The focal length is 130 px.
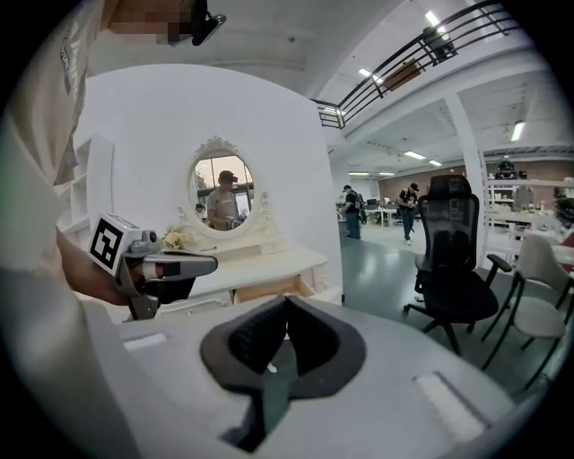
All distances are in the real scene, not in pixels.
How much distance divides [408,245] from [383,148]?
293.5 centimetres

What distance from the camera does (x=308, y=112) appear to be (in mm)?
1052

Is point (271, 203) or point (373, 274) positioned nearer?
point (271, 203)

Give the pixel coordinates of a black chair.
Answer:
(453, 260)

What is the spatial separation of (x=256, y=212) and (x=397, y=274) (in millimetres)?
2009

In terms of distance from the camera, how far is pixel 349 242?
11.218 feet

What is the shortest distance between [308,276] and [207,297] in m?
0.496

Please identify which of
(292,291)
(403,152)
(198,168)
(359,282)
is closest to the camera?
(292,291)

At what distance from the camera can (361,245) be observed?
3.090 metres

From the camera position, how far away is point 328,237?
1.194 metres

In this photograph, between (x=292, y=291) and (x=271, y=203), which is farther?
(x=271, y=203)

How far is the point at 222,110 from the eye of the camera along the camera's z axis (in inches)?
31.68

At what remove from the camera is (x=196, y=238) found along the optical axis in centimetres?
83.9

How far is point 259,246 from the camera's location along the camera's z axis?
2.923ft

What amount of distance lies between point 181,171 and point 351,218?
3.990 meters

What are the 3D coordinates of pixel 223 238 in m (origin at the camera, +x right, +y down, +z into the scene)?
(-0.466, 0.069, 0.901)

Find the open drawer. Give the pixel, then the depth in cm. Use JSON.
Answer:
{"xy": [269, 289], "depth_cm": 64.3}

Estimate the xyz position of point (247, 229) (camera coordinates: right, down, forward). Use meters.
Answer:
(-0.301, 0.012, 0.952)

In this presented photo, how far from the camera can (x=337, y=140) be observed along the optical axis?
2.947 metres
